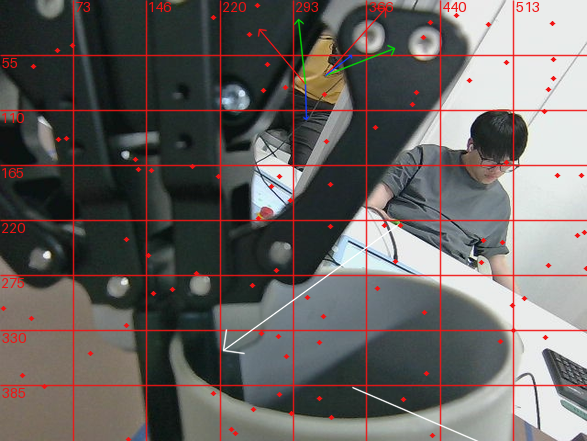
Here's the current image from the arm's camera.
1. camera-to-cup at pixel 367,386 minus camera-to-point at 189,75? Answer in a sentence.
The cup at pixel 367,386 sits 3 inches further back.
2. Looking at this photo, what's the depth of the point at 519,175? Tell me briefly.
Approximately 90 inches.
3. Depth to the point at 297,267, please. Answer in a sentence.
It's roughly 4 inches from the lens.
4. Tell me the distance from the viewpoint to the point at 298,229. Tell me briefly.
Roughly 4 inches.
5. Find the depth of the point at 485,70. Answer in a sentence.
That's 85 inches.
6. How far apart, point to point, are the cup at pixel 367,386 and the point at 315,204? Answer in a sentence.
I get 4 inches.
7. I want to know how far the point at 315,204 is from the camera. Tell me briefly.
Roughly 4 inches.
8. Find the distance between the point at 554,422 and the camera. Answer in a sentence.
I'd say 31 inches.
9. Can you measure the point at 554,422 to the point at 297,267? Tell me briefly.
approx 37 inches
